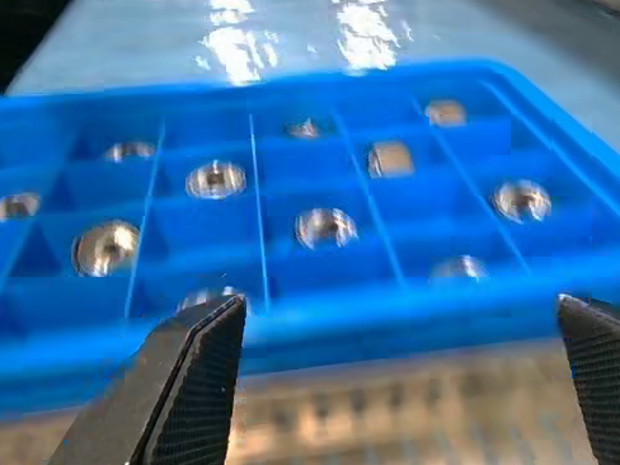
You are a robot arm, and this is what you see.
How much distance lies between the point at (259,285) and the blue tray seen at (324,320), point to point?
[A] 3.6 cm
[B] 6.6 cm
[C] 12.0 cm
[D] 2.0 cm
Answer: [B] 6.6 cm
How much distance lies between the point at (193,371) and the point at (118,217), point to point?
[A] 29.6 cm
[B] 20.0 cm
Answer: [B] 20.0 cm
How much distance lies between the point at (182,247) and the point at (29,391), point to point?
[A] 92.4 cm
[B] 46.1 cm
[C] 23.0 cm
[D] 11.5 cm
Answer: [D] 11.5 cm
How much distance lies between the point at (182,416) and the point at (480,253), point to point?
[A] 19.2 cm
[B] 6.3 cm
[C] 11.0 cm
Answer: [A] 19.2 cm
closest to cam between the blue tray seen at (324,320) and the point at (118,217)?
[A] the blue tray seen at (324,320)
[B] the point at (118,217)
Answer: [A] the blue tray seen at (324,320)
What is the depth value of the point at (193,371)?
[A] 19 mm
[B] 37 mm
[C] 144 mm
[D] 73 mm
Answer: [D] 73 mm
